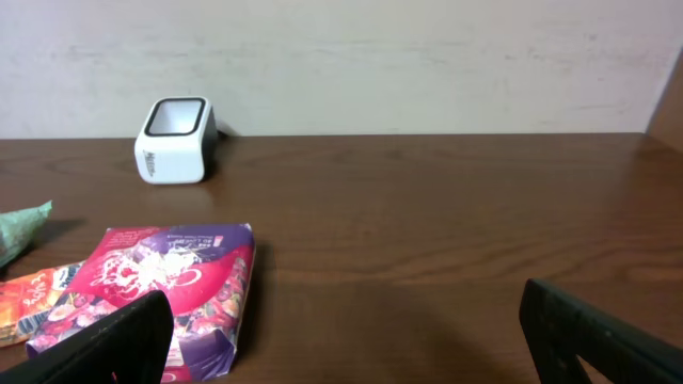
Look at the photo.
Along the approach direction, how far must the gripper still advance to reach the orange packet (inches)? Format: JSON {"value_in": 5.6}
If I wanted my jaws lined up with the orange packet, how far would I slide sideways (inches)? Format: JSON Positive means right. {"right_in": -9.7}
